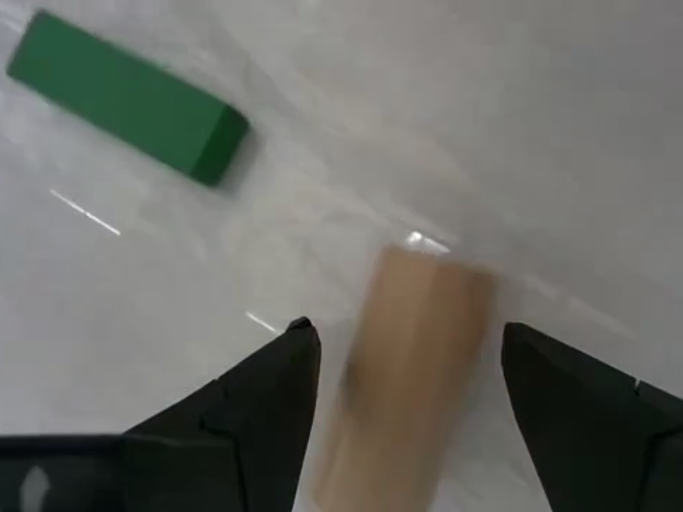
**If I exchange the positions of the tan cylinder @ (403, 371) and the green bar, which way does the tan cylinder @ (403, 371) travel in this photo, left or right?**
Left.

**Which half of the frame is the better place to drop a tool that must not touch the green bar, left or right?**
Right.

